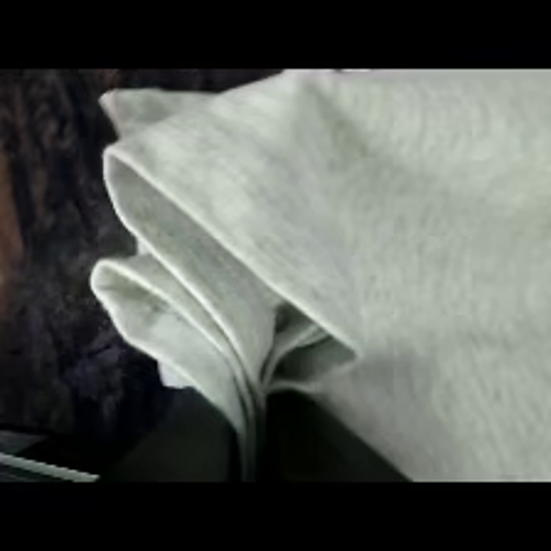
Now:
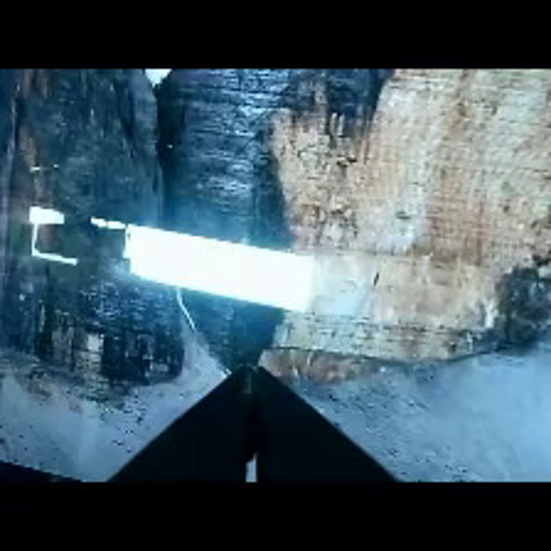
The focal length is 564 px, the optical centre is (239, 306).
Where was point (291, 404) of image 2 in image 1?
on the gripper
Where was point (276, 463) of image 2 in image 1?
on the gripper
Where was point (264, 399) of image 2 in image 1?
on the gripper
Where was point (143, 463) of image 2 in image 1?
on the gripper
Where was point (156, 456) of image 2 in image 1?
on the gripper
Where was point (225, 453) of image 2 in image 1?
on the gripper
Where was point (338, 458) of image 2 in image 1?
on the gripper
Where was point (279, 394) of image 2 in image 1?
on the gripper
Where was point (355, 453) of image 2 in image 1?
on the gripper
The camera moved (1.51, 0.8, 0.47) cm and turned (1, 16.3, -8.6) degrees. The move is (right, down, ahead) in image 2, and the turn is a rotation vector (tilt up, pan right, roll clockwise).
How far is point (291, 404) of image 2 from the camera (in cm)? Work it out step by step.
Same point in image 1: it moves with the camera, so can't triangulate
Depth by eye ≈ 16.1 cm
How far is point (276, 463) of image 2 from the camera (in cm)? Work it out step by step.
Same point in image 1: it moves with the camera, so can't triangulate
Depth by eye ≈ 13.4 cm
